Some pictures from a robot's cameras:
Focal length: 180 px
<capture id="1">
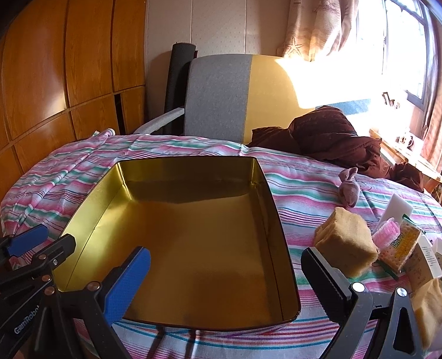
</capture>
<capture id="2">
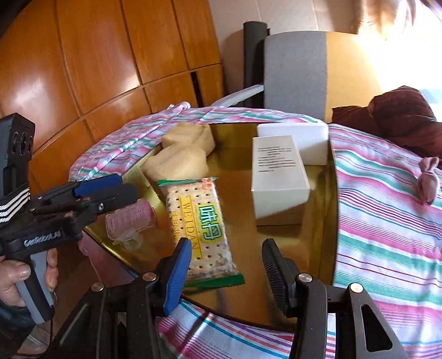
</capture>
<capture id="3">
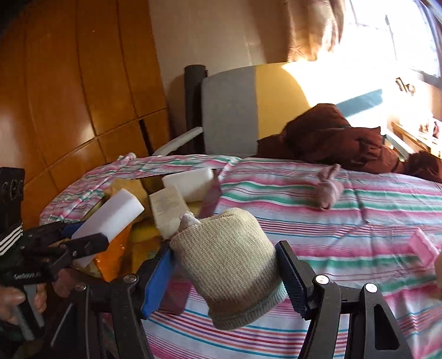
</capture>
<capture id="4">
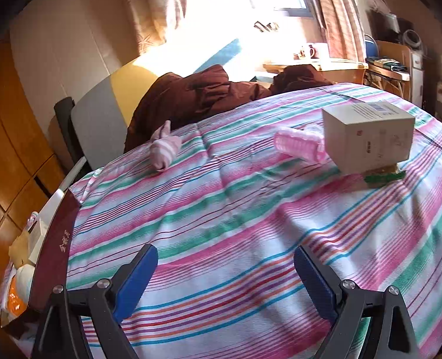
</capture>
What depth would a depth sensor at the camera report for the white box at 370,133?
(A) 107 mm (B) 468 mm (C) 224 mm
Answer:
A
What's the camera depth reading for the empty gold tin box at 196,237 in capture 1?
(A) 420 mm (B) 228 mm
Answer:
B
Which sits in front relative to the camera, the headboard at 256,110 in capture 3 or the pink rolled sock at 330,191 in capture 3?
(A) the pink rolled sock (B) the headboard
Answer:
A
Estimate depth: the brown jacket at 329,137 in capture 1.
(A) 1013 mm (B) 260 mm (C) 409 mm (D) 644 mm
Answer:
C
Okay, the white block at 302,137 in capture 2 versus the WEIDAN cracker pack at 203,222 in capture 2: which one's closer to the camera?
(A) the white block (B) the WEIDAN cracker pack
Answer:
B
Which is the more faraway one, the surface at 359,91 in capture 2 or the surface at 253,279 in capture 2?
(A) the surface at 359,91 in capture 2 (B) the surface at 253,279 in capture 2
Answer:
A
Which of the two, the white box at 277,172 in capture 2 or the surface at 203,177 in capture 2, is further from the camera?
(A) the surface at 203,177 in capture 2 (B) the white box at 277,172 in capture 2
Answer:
A
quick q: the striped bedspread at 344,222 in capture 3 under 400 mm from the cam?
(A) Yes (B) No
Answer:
A
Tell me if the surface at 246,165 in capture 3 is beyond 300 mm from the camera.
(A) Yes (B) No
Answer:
A
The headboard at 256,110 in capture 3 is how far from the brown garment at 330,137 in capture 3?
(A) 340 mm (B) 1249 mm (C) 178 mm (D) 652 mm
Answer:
D
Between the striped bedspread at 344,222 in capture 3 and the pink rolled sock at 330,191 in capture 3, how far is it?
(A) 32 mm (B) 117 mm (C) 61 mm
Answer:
C
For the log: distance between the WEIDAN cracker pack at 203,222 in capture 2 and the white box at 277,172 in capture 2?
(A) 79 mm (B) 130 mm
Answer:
A
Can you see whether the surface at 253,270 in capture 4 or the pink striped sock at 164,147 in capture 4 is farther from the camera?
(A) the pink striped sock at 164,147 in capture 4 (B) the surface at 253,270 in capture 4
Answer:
A
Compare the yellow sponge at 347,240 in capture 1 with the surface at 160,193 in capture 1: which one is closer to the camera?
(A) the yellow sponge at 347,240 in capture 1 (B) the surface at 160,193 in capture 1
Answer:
A
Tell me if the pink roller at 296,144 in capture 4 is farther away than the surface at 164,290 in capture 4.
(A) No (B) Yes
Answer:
B
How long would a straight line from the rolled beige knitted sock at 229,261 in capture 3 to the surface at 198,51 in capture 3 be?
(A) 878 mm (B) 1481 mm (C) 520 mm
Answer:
B
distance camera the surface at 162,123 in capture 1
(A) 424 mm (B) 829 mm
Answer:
B
